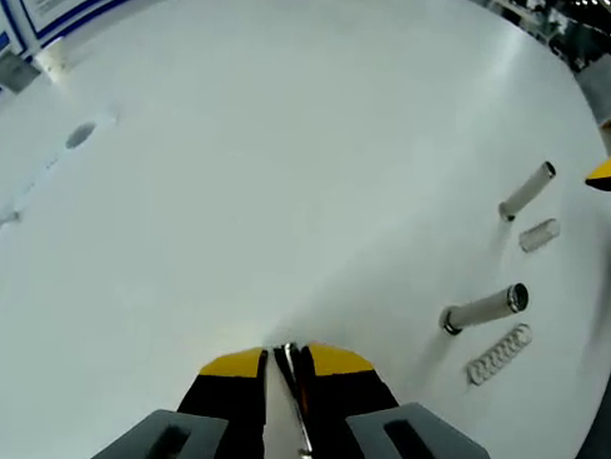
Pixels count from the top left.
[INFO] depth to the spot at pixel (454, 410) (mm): 106
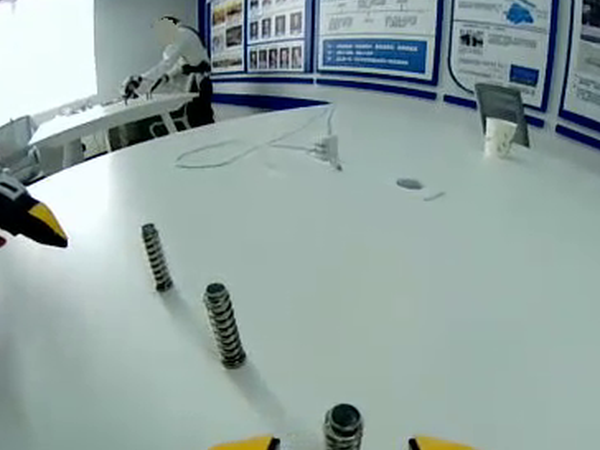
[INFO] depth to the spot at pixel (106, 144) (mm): 3816
